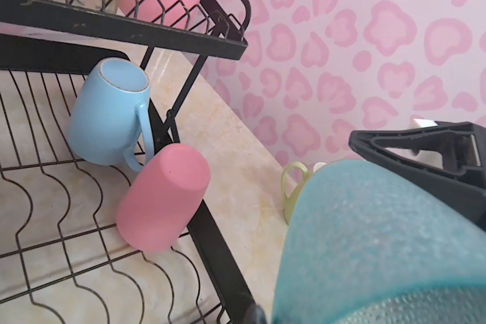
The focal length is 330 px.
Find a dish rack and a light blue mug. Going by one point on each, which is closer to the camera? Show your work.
Dish rack: at (2, 319), depth ≈ 27.3 cm
Light blue mug: at (110, 120), depth ≈ 37.4 cm
Comparison: 27.3 < 37.4
Closer to the camera: dish rack
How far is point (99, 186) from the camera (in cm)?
39.7
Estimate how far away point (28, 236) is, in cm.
32.1
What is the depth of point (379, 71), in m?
0.611
